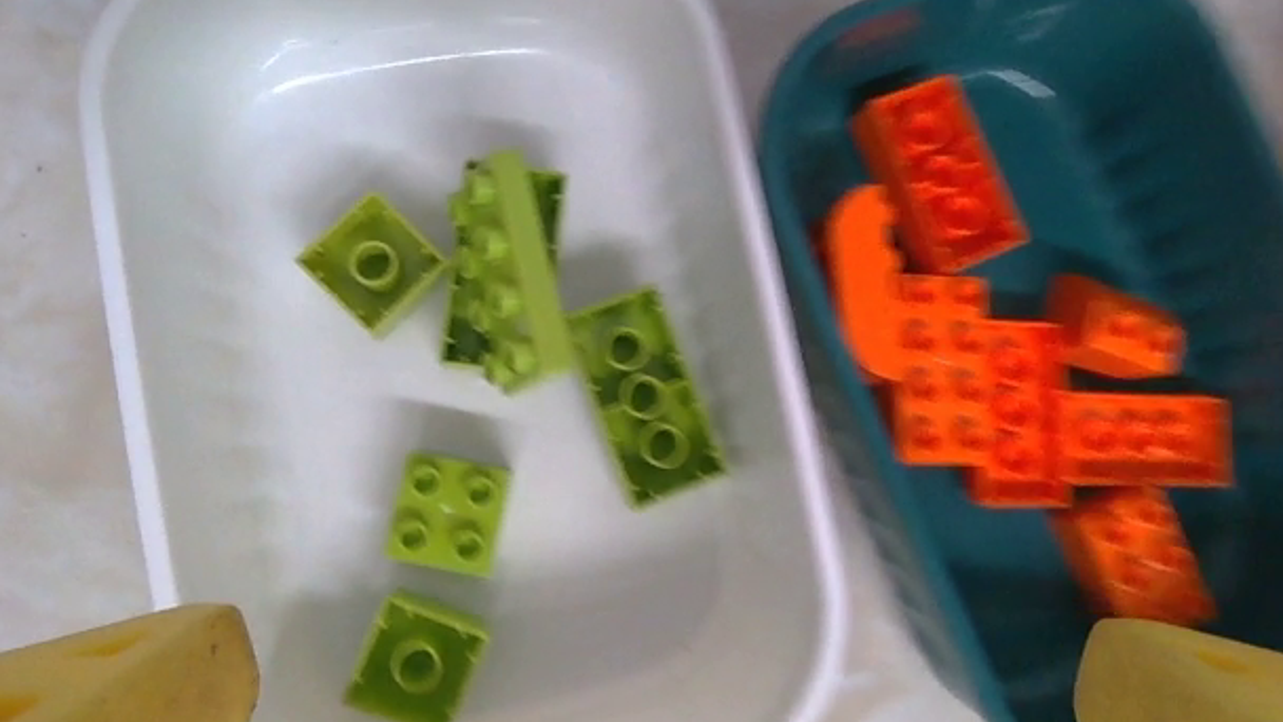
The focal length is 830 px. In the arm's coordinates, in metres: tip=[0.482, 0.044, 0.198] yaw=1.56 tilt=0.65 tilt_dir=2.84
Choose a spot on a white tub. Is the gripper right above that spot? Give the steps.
White tub: at (190, 70)
Where the gripper would land: (548, 547)
Error right in the image: about -0.104 m
Error up in the image: about 0.130 m
Image right, in the arm's axes = (cos(yaw), sin(yaw)) = (cos(1.56), sin(1.56)) = (0.011, 1.000)
Image up, in the arm's axes = (-sin(yaw), cos(yaw)) = (-1.000, 0.011)
Move = error right * image right + error up * image up = -0.104 * (0.011, 1.000) + 0.130 * (-1.000, 0.011) = (-0.131, -0.103) m
Goal = tip + move = (0.482, 0.044) + (-0.131, -0.103) = (0.351, -0.059) m
Length of the move = sqrt((-0.131)^2 + (-0.103)^2) = 0.167 m
Lined up (within 0.02 m)? 0.167 >= 0.02, so no
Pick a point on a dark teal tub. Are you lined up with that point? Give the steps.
Dark teal tub: at (1182, 91)
Where the gripper would land: (548, 547)
Error right in the image: about 0.204 m
Error up in the image: about 0.152 m
Image right, in the arm's axes = (cos(yaw), sin(yaw)) = (cos(1.56), sin(1.56)) = (0.011, 1.000)
Image up, in the arm's axes = (-sin(yaw), cos(yaw)) = (-1.000, 0.011)
Move = error right * image right + error up * image up = 0.204 * (0.011, 1.000) + 0.152 * (-1.000, 0.011) = (-0.150, 0.206) m
Goal = tip + move = (0.482, 0.044) + (-0.150, 0.206) = (0.332, 0.250) m
Length of the move = sqrt((-0.150)^2 + 0.206^2) = 0.255 m
Lined up (within 0.02 m)? 0.255 >= 0.02, so no
